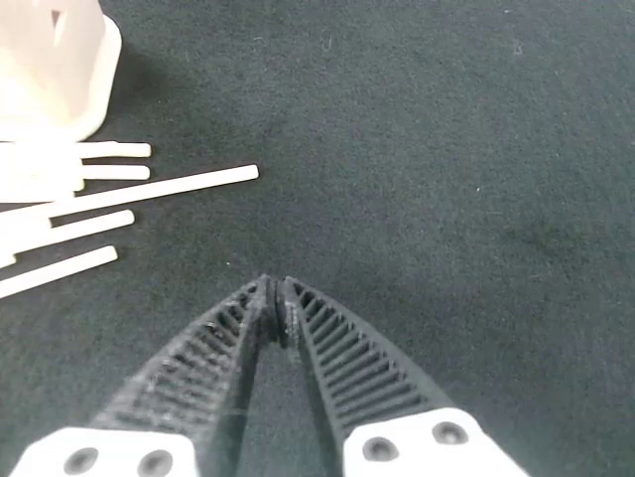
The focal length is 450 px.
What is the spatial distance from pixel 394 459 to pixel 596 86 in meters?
0.234

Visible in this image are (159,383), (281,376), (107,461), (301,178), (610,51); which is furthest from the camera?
(610,51)

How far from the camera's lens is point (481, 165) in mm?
206

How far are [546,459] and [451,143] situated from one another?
133 millimetres

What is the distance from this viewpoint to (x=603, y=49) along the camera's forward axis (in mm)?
241

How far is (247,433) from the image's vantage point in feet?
0.513

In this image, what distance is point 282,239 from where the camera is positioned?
7.19 inches

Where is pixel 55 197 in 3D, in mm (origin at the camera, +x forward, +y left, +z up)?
(175, 99, 14)

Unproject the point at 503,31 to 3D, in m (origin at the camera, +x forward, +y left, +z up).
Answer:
(0.237, -0.100, 0.105)

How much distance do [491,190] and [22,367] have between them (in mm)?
197

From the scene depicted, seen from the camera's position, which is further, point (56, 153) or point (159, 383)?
point (56, 153)

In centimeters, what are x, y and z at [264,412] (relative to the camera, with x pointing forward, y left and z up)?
(15.9, 1.7, -6.3)

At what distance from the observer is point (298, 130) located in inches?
7.95

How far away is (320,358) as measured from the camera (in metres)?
0.100

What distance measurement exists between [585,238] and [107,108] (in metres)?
0.215

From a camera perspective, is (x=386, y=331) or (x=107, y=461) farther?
(x=386, y=331)

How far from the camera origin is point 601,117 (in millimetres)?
224

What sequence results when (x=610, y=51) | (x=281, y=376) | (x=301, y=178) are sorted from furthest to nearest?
(x=610, y=51) > (x=301, y=178) > (x=281, y=376)

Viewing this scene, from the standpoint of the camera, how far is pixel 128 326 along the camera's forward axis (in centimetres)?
16.4

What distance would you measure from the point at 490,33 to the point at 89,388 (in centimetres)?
24.5

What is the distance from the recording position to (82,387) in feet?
0.511

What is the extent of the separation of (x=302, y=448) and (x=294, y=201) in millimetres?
94

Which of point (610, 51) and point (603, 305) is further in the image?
point (610, 51)
